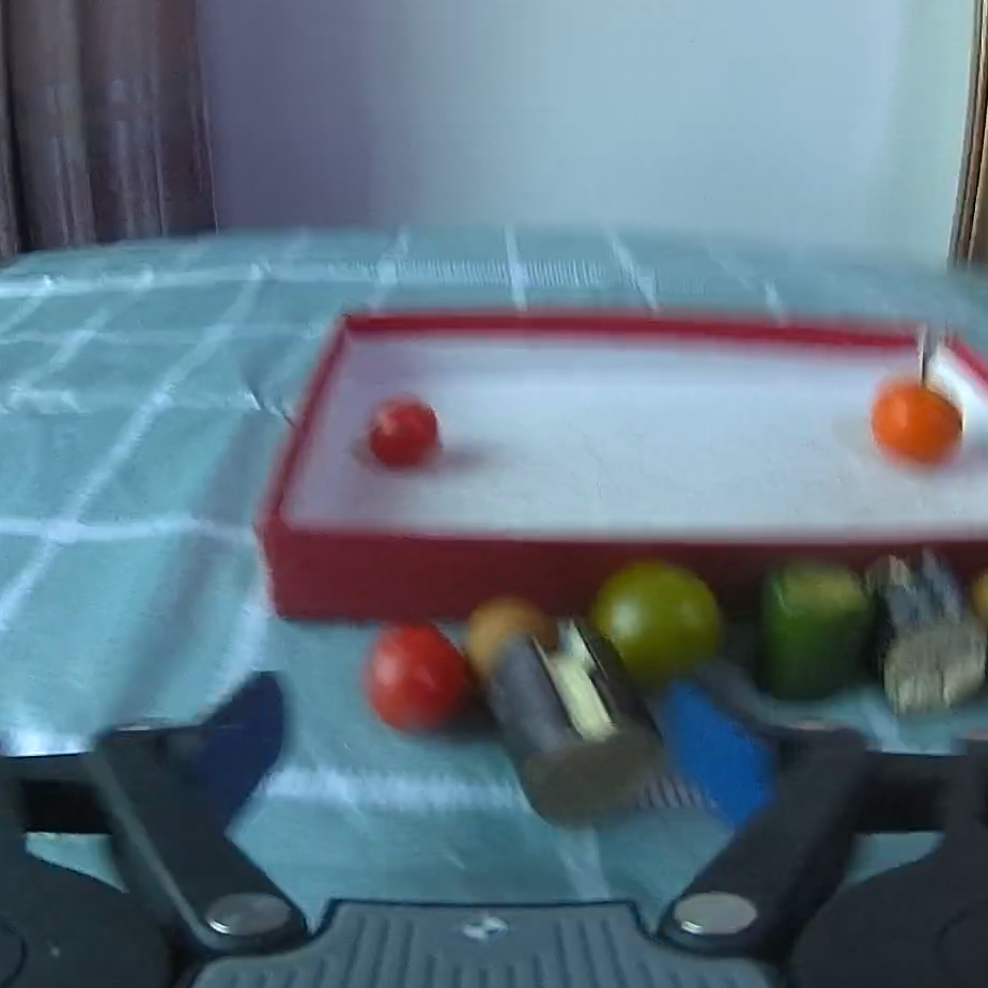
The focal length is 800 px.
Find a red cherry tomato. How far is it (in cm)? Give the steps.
Position in the image: (413, 672)
Edges: (417, 624), (417, 730)
Apparent span = 730 - 624 = 106 px
Actual span ≈ 2.7 cm
Depth = focal length * actual span / apparent span = 800 * 2.7 / 106 = 20.4 cm
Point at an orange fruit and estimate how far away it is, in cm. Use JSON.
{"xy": [919, 426], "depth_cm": 31.0}
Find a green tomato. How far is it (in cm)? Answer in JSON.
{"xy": [657, 614], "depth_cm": 20.1}
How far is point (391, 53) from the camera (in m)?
1.132
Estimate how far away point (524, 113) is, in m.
1.139
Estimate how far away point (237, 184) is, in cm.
130.1
